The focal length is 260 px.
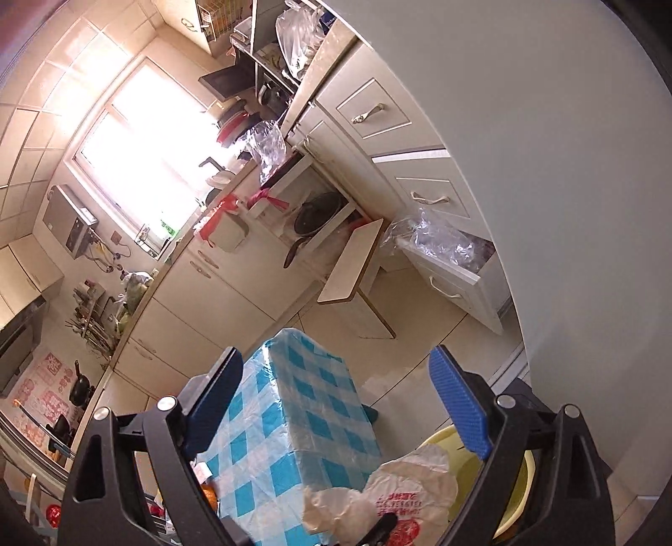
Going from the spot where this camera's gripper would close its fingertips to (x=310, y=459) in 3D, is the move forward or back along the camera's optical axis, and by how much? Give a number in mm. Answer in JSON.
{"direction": "forward", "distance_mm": 173}

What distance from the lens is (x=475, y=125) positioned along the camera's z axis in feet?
0.349

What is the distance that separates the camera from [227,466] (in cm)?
35.8

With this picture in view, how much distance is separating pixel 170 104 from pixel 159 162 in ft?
1.501

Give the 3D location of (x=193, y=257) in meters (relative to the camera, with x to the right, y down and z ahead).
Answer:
(-0.737, -0.124, 1.185)

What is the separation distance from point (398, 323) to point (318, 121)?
2.382 feet

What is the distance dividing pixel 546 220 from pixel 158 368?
187.4 centimetres

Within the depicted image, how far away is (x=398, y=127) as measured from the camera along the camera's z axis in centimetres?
38.4

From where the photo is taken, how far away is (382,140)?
18.73 inches

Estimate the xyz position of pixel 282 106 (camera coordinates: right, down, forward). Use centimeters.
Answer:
(-29.8, -95.6, 115.4)

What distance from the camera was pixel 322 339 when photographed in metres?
1.168

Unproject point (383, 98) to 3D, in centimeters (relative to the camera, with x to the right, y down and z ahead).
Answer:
(7.6, -29.8, 33.8)

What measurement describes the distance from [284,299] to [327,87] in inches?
45.04

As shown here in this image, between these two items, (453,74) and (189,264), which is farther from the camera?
(189,264)

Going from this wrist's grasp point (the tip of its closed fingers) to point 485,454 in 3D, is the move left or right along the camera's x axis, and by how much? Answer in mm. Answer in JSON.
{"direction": "right", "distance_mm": 42}

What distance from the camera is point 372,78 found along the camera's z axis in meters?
0.308

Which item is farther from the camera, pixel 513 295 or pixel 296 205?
pixel 296 205

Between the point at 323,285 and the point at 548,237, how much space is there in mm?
1359

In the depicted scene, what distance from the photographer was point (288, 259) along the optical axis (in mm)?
1041

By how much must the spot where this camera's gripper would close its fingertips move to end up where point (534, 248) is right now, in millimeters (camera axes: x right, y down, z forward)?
(138, -60, 13)

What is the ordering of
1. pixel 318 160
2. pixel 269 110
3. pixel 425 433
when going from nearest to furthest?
pixel 425 433, pixel 318 160, pixel 269 110

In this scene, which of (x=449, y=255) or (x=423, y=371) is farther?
(x=423, y=371)

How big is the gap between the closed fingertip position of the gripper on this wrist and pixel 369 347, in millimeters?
847

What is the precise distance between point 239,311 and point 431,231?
3.764 feet

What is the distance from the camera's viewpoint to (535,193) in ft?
0.352

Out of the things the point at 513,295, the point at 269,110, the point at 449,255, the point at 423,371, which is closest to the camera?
the point at 513,295

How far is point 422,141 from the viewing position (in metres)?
0.369
